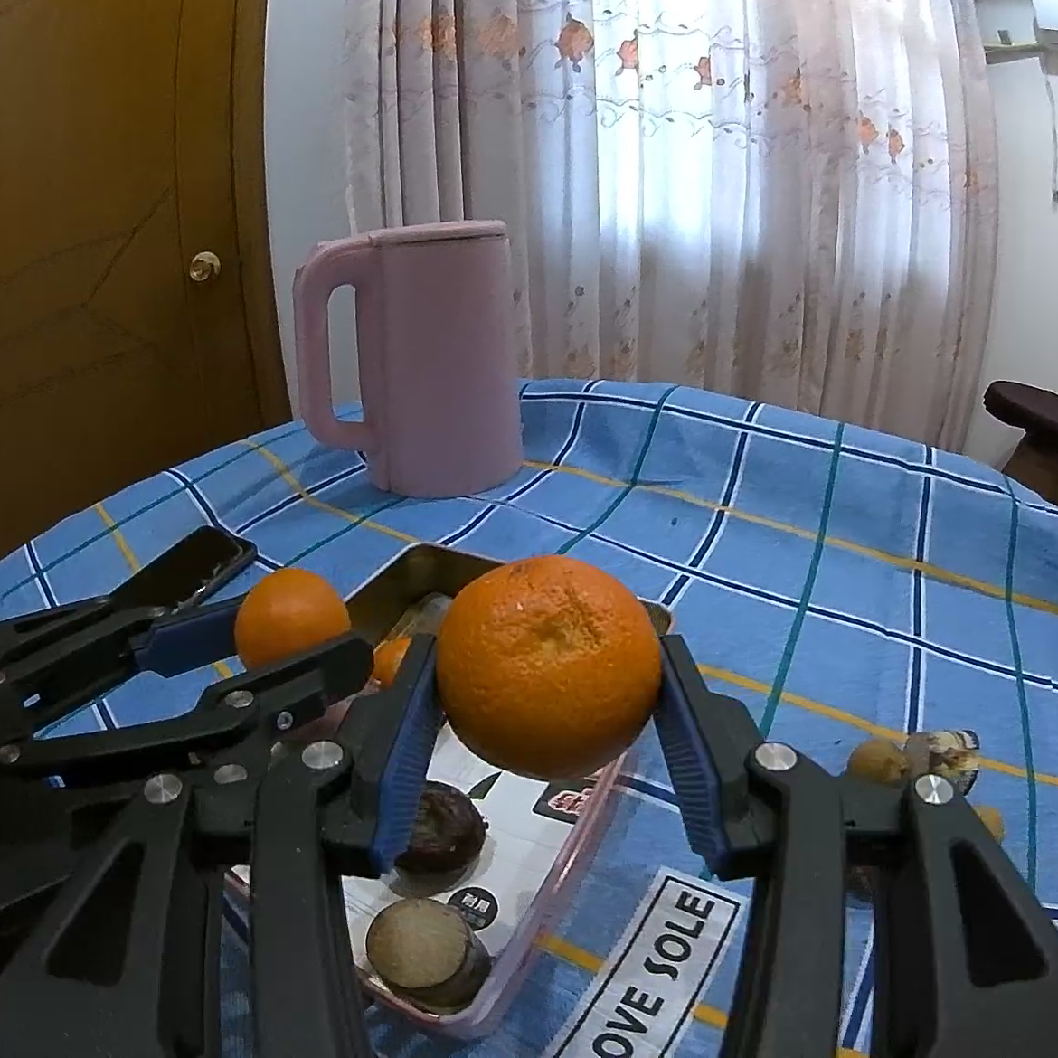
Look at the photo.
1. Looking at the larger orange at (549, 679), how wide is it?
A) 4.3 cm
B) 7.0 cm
A
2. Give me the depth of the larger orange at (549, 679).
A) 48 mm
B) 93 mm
B
